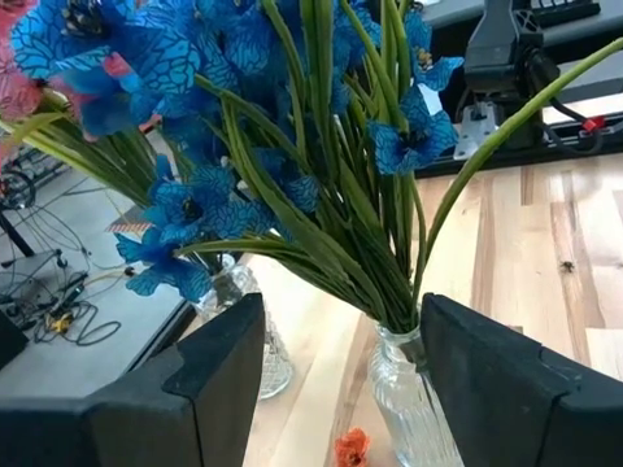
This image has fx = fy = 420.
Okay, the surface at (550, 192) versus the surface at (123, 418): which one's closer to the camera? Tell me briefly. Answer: The surface at (123, 418) is closer.
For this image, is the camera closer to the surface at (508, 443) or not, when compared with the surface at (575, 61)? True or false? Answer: true
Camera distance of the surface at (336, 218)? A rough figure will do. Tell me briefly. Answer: The surface at (336, 218) sits about 16cm away.
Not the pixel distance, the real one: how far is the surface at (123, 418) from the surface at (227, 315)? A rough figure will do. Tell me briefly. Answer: 5cm or so.
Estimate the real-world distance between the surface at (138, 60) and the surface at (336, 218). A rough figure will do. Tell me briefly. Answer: Estimated: 9cm.
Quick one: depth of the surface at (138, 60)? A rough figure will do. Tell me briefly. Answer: It's about 9cm away.
